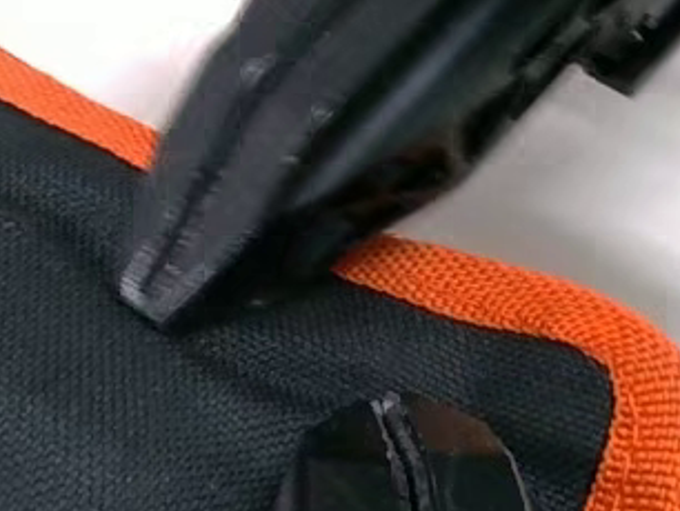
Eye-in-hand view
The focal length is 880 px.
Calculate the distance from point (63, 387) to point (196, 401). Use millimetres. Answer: 15
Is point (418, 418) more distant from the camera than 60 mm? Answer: Yes.
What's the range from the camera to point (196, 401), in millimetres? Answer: 98
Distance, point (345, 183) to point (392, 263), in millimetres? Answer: 23
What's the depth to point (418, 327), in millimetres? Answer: 110
